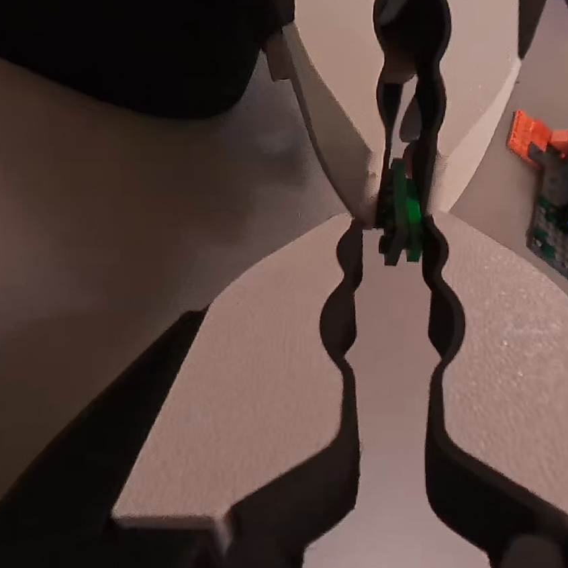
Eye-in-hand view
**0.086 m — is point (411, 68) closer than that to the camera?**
Nope

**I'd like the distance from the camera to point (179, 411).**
0.082 m

